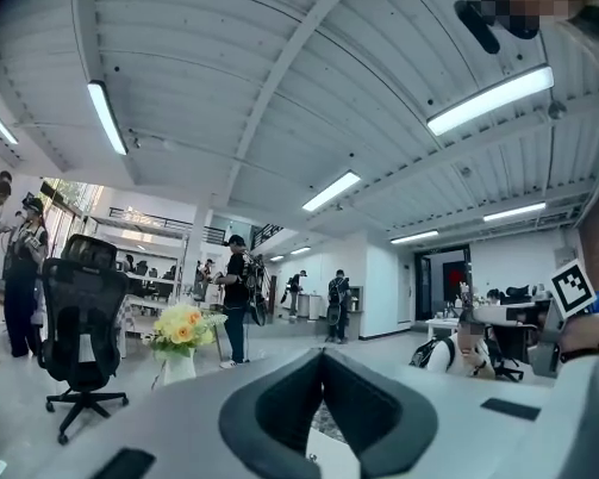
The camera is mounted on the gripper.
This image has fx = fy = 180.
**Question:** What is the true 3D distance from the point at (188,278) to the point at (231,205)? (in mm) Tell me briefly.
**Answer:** A string stretched from the point at (188,278) to the point at (231,205) would measure 1717 mm.

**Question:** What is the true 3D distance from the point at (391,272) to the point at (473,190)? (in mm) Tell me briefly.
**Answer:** A string stretched from the point at (391,272) to the point at (473,190) would measure 2897 mm.

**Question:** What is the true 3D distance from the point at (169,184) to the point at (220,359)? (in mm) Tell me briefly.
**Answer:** A string stretched from the point at (169,184) to the point at (220,359) would measure 3366 mm.

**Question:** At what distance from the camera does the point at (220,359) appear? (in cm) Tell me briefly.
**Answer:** Relative to the camera, the point at (220,359) sits at a depth of 212.5 cm.

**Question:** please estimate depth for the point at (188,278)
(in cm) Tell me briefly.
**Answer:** The distance from the camera to the point at (188,278) is 315.7 cm.

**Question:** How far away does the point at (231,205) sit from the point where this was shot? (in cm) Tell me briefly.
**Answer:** In this image, the depth of the point at (231,205) is roughly 381.0 cm.

